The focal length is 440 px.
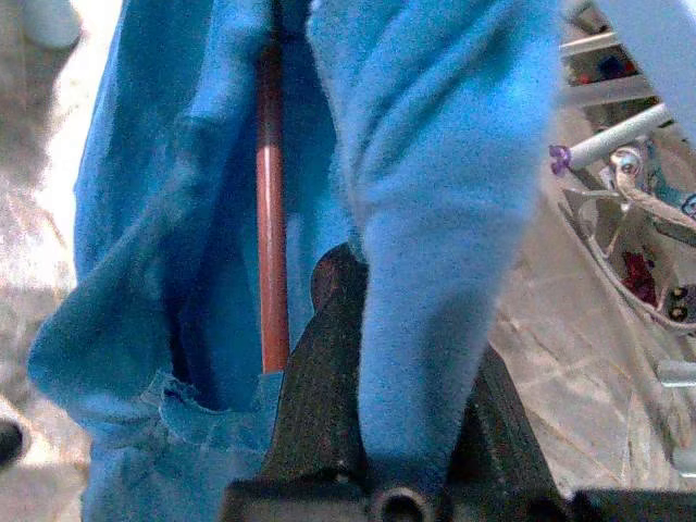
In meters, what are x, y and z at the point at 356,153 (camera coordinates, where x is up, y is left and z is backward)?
(0.014, -0.001, -0.062)

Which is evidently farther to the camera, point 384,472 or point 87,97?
point 87,97

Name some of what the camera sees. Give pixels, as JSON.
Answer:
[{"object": "pink hanger bar", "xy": [273, 218]}]

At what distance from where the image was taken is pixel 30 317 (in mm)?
667

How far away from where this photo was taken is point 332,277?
82 mm

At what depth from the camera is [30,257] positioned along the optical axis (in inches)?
27.20

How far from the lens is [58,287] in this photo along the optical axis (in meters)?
0.695

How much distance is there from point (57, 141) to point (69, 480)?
0.541m

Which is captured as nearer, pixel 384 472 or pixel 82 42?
pixel 384 472

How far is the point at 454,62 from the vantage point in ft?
0.184

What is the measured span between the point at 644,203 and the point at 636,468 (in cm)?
72.3

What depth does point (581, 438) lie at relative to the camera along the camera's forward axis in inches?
44.38

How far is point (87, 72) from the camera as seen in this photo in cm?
80.7

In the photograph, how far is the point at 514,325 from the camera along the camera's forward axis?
1114 mm

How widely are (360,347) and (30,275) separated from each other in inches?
31.19

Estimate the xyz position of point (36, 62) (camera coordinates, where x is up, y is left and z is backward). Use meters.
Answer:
(0.343, 0.547, -0.774)

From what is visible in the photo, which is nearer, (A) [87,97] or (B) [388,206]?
(B) [388,206]

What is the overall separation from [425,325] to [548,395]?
47.72 inches
